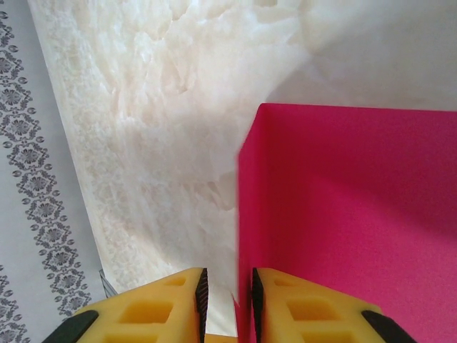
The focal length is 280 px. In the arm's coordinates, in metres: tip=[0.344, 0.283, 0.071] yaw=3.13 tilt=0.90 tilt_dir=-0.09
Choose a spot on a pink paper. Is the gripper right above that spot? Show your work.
Pink paper: at (348, 189)
Going straight down, the gripper lands at: (323, 225)
Error right in the picture ≈ 0.008 m
Error up in the picture ≈ 0.020 m
Picture right, in the arm's axes = (cos(yaw), sin(yaw)) = (cos(3.13), sin(3.13)) = (-1.000, 0.012)
Picture up, in the arm's axes = (-sin(yaw), cos(yaw)) = (-0.012, -1.000)
Move = error right * picture right + error up * picture up = 0.008 * (-1.000, 0.012) + 0.020 * (-0.012, -1.000) = (-0.008, -0.020) m
Target = tip + move = (0.344, 0.283) + (-0.008, -0.020) = (0.336, 0.263) m
Distance to move = sqrt((-0.008)^2 + (-0.020)^2) = 0.022 m
Lined up (within 0.02 m)? 0.022 >= 0.02, so no
